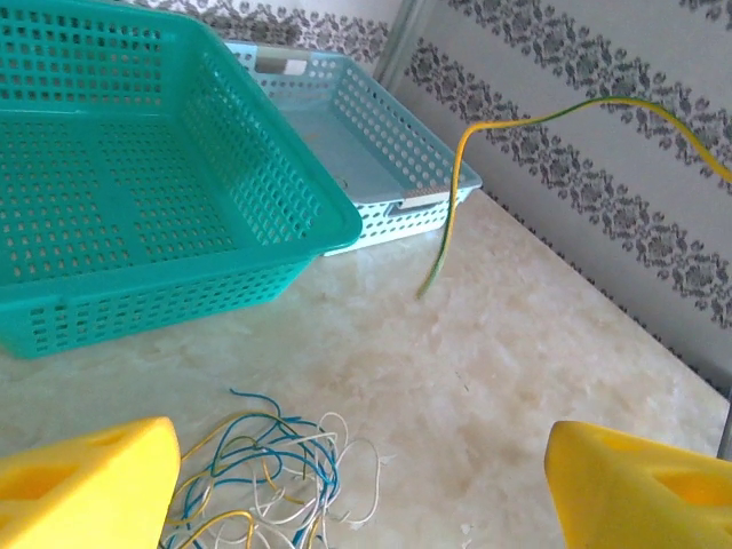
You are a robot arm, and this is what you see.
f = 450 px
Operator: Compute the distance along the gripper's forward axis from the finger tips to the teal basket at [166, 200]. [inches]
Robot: 13.3 inches
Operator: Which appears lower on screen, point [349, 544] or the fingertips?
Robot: point [349, 544]
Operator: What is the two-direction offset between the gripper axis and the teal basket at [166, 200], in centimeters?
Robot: left 18.3 centimeters, down 4.7 centimeters
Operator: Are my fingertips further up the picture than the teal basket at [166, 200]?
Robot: no
